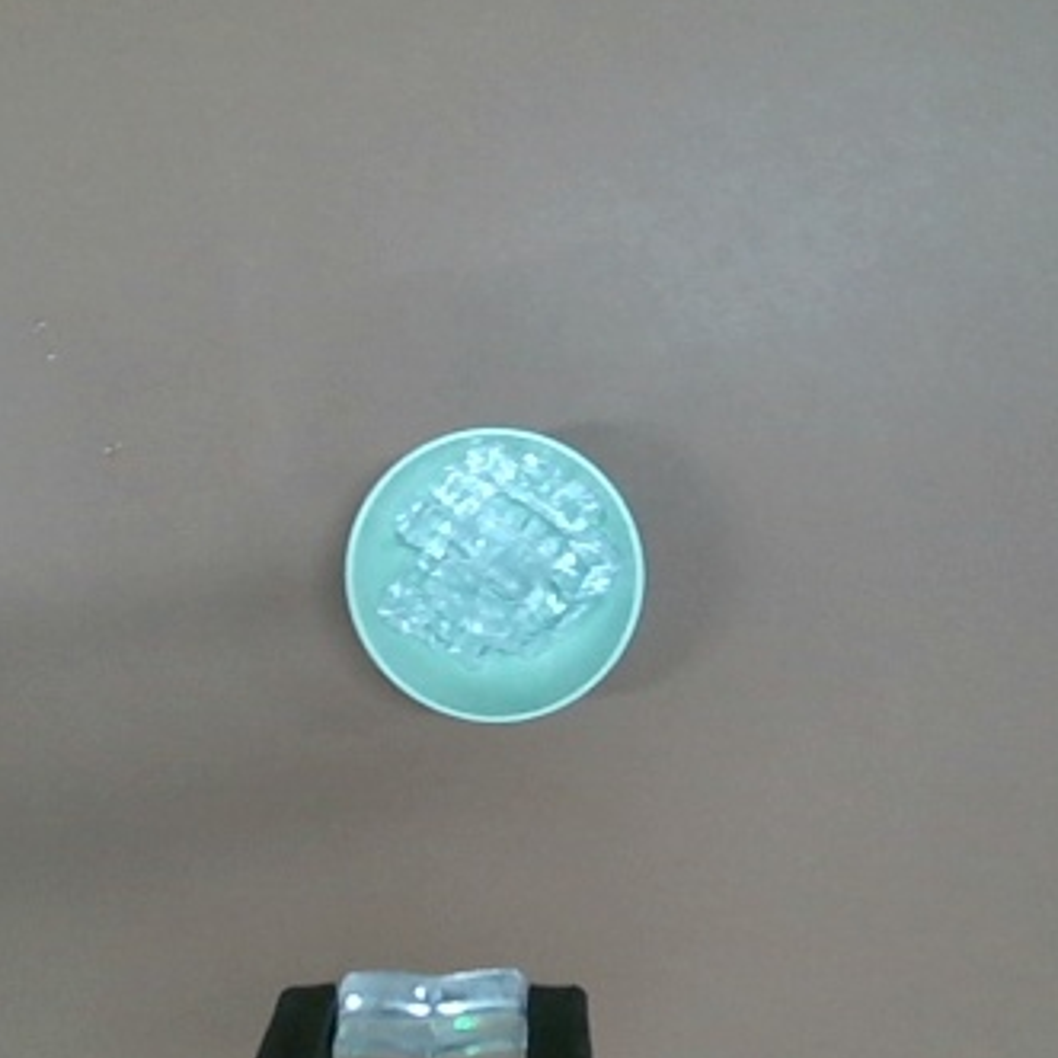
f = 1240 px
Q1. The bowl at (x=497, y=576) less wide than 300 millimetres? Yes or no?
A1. yes

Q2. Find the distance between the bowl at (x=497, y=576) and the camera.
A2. 22.9 inches, roughly.

